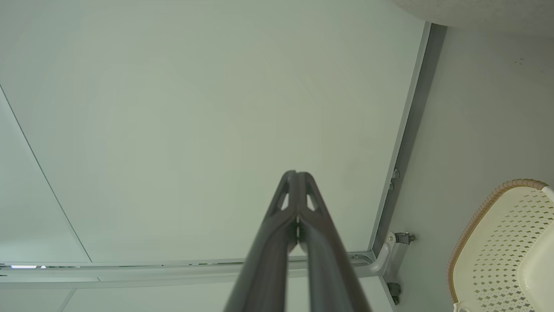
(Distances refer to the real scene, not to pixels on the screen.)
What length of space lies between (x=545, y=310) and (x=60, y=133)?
1.253m

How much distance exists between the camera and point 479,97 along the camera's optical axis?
549mm

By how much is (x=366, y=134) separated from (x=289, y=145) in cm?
25.2

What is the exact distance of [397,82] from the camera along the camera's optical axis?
0.707 metres

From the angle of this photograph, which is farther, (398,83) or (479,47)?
(398,83)

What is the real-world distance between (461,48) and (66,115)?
3.661 ft

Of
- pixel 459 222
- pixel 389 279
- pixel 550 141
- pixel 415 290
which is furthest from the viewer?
pixel 389 279

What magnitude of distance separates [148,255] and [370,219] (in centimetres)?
91.7

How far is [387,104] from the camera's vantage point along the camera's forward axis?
738mm

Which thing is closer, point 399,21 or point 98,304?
point 399,21

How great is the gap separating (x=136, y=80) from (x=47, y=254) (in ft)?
2.827

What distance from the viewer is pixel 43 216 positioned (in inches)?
35.23

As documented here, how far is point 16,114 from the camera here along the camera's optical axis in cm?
72.6

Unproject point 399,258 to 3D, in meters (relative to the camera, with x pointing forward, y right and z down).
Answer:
(0.911, 0.472, 0.394)

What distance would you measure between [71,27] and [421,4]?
794 millimetres

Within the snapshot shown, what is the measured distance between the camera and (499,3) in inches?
7.51

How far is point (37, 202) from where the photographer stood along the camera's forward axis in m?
0.865

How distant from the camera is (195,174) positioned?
843 millimetres

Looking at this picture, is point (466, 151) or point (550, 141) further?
point (466, 151)

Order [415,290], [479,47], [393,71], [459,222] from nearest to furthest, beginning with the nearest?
[479,47] < [459,222] < [393,71] < [415,290]

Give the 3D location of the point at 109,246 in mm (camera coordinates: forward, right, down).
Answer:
(994, -670, 365)

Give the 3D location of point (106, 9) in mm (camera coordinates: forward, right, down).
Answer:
(613, -425, -365)

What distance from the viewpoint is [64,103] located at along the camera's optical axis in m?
0.719
